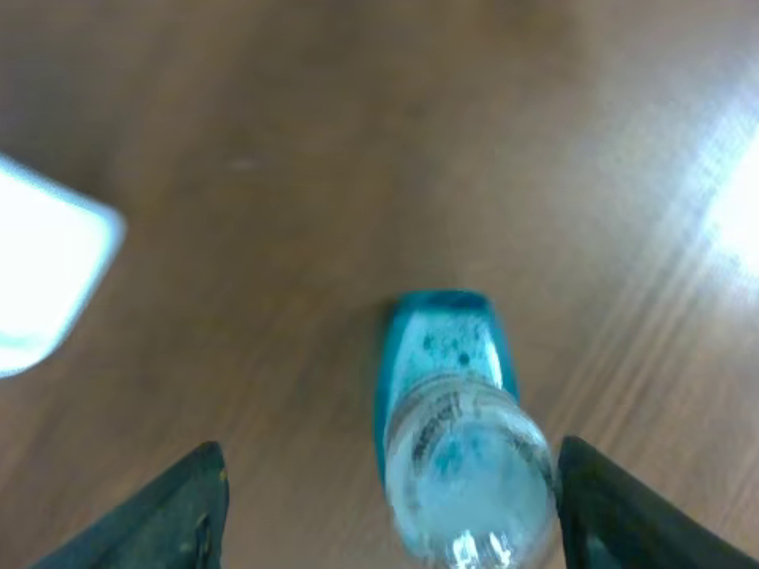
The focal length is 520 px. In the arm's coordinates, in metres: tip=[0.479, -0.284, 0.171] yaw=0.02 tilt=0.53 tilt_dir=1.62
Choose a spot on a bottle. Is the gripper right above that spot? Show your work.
Bottle: pixel (462, 448)
Where the gripper would land: (389, 466)
Error right in the image: about 0.013 m
Error up in the image: about 0.005 m
Image right, in the arm's axes = (cos(yaw), sin(yaw)) = (cos(0.02), sin(0.02)) = (1.000, 0.020)
Image up, in the arm's axes = (-sin(yaw), cos(yaw)) = (-0.020, 1.000)
Move = error right * image right + error up * image up = 0.013 * (1.000, 0.020) + 0.005 * (-0.020, 1.000) = (0.013, 0.005) m
Goal = tip + move = (0.479, -0.284) + (0.013, 0.005) = (0.492, -0.279) m
Length of the move = sqrt(0.013^2 + 0.005^2) = 0.014 m
Lined up (within 0.02 m)? 0.014 < 0.02, so yes
